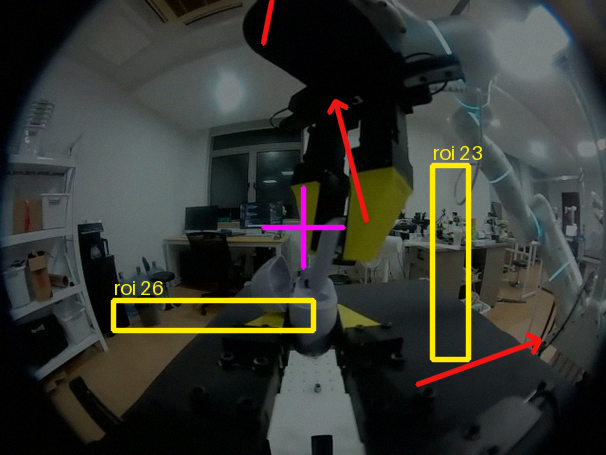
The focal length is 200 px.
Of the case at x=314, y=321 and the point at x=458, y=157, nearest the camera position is the case at x=314, y=321.
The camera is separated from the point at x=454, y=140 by 7.9 ft.
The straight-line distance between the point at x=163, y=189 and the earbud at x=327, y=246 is 9.6 ft.
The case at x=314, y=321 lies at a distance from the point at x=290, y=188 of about 9.5 ft.
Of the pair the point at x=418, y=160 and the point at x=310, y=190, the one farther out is the point at x=418, y=160.
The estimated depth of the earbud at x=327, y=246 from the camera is 0.3 ft.
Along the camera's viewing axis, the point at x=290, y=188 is 9.5 ft out.
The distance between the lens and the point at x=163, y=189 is 6.9 ft.
